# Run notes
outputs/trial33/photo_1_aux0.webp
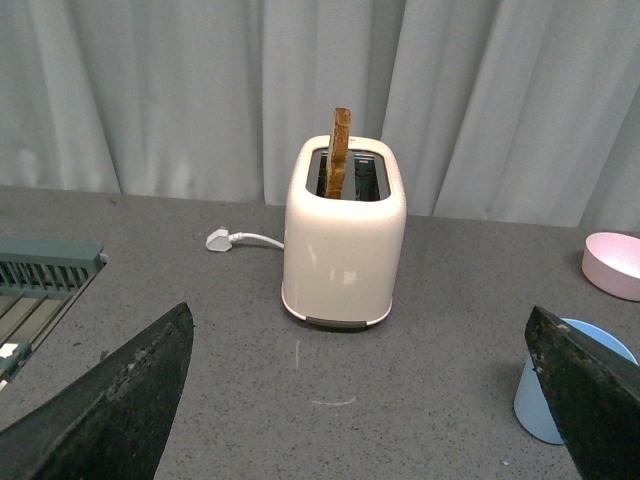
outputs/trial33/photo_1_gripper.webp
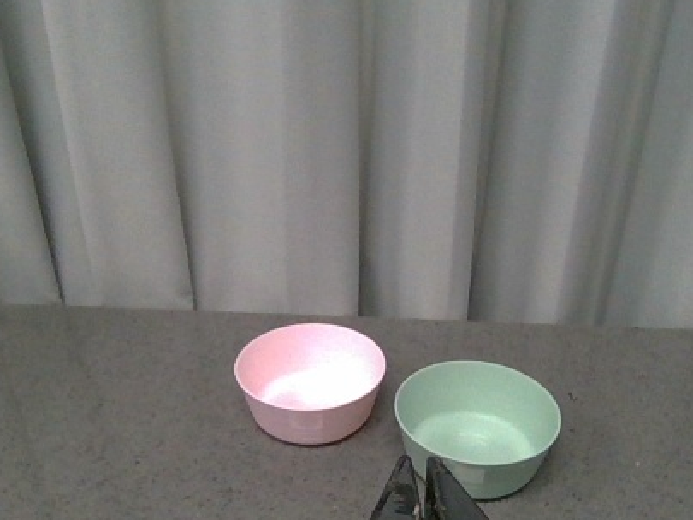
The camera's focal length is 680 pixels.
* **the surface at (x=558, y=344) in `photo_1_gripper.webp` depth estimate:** 655 mm
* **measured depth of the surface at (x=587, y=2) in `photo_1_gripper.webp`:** 578 mm
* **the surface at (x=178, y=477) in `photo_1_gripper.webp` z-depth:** 488 mm
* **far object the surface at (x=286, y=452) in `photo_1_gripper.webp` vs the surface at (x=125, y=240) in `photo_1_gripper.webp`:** the surface at (x=125, y=240) in `photo_1_gripper.webp`
